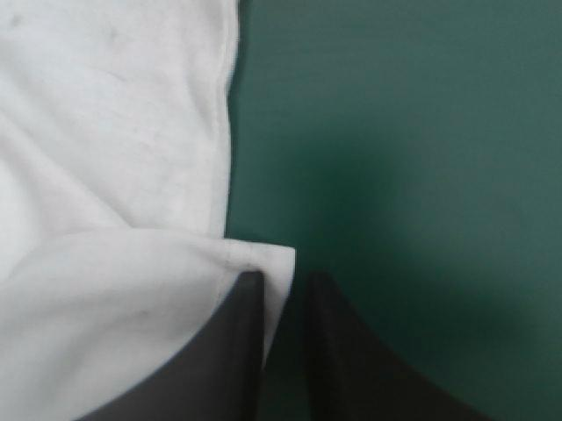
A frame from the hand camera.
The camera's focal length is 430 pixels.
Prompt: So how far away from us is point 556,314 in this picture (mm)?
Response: approximately 111 mm

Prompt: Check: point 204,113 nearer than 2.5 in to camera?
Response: nope

